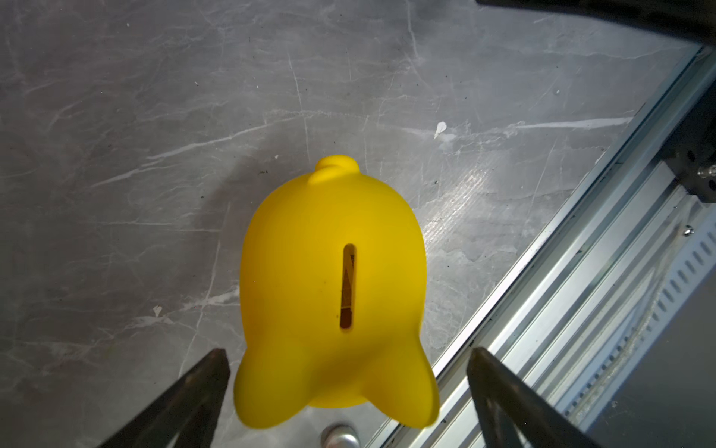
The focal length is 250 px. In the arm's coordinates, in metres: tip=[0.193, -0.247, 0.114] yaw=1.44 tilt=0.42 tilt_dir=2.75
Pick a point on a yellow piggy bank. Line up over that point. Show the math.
Yellow piggy bank: pixel (332, 285)
Going straight down, the gripper lands at: (349, 357)
Offset right in the picture ≈ -0.007 m
Offset up in the picture ≈ 0.027 m
Picture right, in the arm's axes = (cos(yaw), sin(yaw)) = (cos(1.44), sin(1.44)) = (0.130, 0.991)
Picture up, in the arm's axes = (-sin(yaw), cos(yaw)) = (-0.991, 0.130)
Move = offset right × picture right + offset up × picture up = -0.007 × (0.130, 0.991) + 0.027 × (-0.991, 0.130) = (-0.028, -0.003) m
Target = tip + move = (0.193, -0.247) + (-0.028, -0.003) = (0.165, -0.250) m
Distance to move = √((-0.028)² + (-0.003)²) = 0.028 m
Lined up already (within 0.02 m)? 0.028 ≥ 0.02, so no
